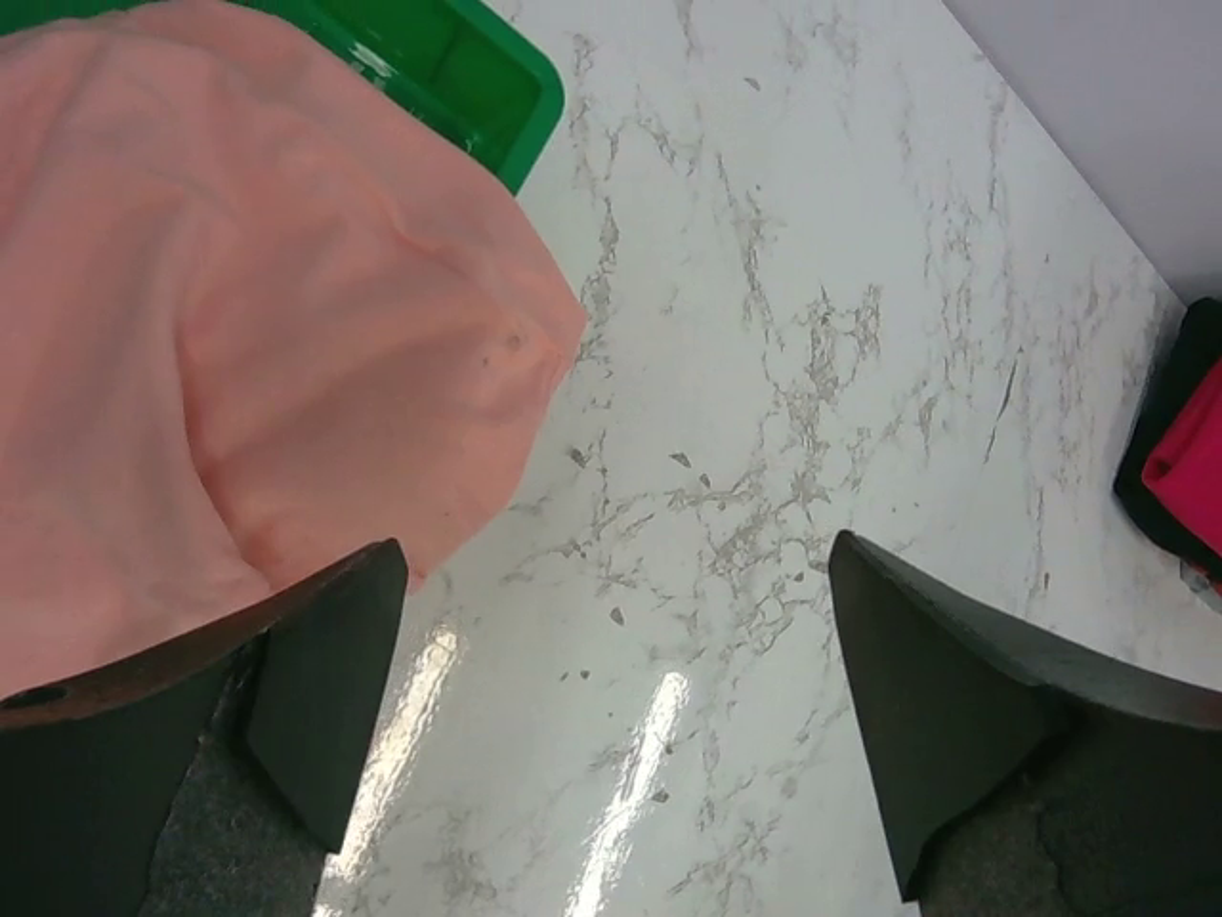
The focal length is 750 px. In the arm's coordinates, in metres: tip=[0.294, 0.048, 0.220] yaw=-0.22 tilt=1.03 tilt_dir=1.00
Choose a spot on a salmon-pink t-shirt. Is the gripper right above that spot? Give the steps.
Salmon-pink t-shirt: pixel (251, 325)
Spot straight below the gripper: (450, 534)
Gap right in the picture ≈ -0.061 m
Gap up in the picture ≈ 0.063 m
Picture right, in the arm's axes = (cos(yaw), sin(yaw)) = (cos(-0.22), sin(-0.22)) = (0.976, -0.218)
Picture up, in the arm's axes = (-sin(yaw), cos(yaw)) = (0.218, 0.976)
Move = gap right · picture right + gap up · picture up = -0.061 · (0.976, -0.218) + 0.063 · (0.218, 0.976) = (-0.046, 0.075) m
Target = tip + move = (0.294, 0.048) + (-0.046, 0.075) = (0.248, 0.123) m
Length of the move = √((-0.046)² + 0.075²) = 0.088 m
Lined up (within 0.02 m)? 0.088 ≥ 0.02, so no
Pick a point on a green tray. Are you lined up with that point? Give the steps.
Green tray: pixel (449, 65)
Spot straight below the gripper: (450, 534)
Gap right in the picture ≈ 0.015 m
Gap up in the picture ≈ 0.197 m
Picture right, in the arm's axes = (cos(yaw), sin(yaw)) = (cos(-0.22), sin(-0.22)) = (0.976, -0.218)
Picture up, in the arm's axes = (-sin(yaw), cos(yaw)) = (0.218, 0.976)
Move = gap right · picture right + gap up · picture up = 0.015 · (0.976, -0.218) + 0.197 · (0.218, 0.976) = (0.058, 0.189) m
Target = tip + move = (0.294, 0.048) + (0.058, 0.189) = (0.352, 0.237) m
Length of the move = √(0.058² + 0.189²) = 0.198 m
Lined up (within 0.02 m)? 0.198 ≥ 0.02, so no
